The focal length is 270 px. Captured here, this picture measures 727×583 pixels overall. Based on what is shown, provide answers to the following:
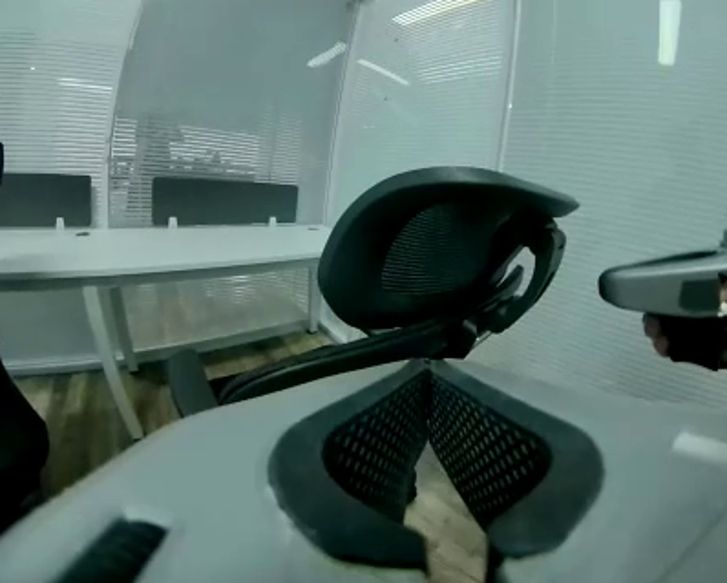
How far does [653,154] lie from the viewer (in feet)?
1.480

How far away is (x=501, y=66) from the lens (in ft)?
2.410

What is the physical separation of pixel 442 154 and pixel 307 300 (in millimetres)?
1425

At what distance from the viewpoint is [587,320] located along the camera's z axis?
73.7 centimetres

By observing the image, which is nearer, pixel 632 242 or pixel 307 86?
pixel 632 242

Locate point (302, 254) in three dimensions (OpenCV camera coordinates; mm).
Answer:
(-264, -151, 1198)

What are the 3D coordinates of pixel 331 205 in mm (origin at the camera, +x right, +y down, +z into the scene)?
(-221, -551, 1762)

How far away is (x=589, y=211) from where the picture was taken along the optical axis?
2.142ft

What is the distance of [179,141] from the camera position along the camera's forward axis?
1.186m

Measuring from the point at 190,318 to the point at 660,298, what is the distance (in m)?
1.984

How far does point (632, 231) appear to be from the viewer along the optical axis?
1.847ft

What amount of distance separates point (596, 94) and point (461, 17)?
0.746 m

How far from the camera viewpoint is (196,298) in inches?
64.68

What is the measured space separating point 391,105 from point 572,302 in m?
1.251

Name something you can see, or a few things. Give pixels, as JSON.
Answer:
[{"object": "backrest", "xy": [437, 249]}]

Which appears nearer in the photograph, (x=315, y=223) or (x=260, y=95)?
(x=260, y=95)

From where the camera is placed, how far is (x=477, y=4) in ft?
2.332

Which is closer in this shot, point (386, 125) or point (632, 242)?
point (632, 242)
